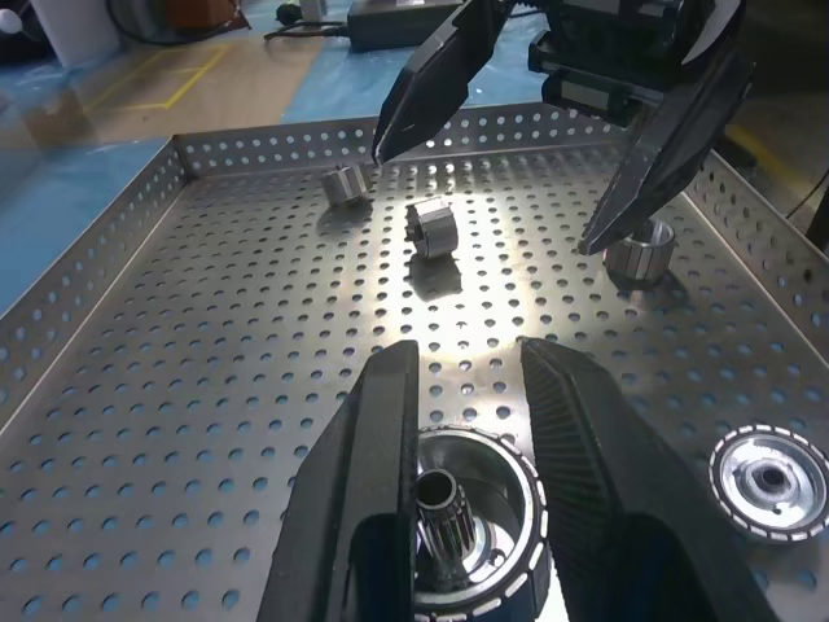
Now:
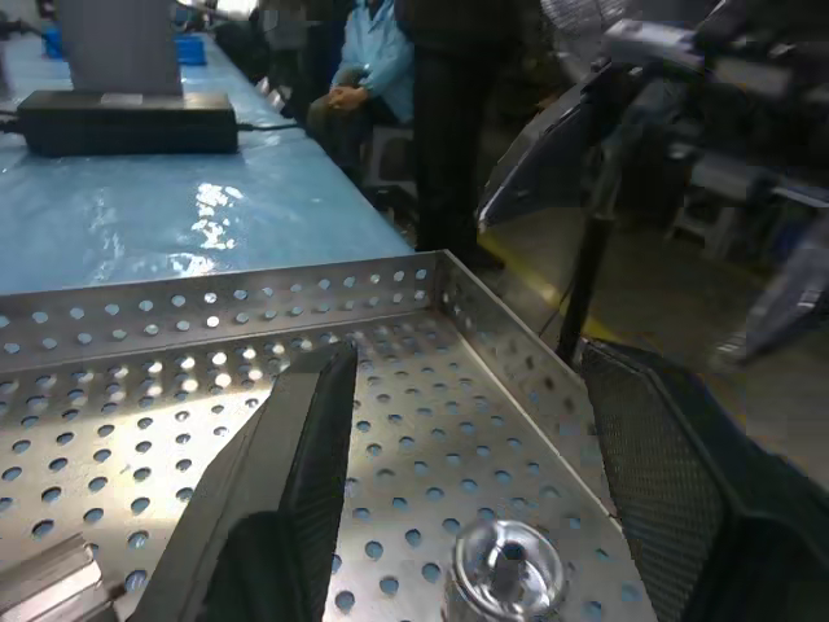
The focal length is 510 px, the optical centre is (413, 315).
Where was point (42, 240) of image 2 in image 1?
[376, 101]
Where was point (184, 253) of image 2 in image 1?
hidden
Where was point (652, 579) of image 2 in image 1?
on the gripper
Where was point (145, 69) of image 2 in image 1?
out of view
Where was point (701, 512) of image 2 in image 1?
on the gripper
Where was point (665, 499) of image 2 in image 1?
on the gripper
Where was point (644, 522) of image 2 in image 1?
on the gripper
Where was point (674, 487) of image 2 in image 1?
on the gripper
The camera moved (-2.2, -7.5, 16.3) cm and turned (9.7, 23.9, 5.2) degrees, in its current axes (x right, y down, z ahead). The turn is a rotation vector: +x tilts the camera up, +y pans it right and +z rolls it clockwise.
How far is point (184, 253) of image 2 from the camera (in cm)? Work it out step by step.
Match in image 1: hidden, so can't triangulate
Depth ≈ 34.7 cm
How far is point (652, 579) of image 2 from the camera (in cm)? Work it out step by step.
Match in image 1: it moves with the camera, so can't triangulate
Depth ≈ 7.5 cm
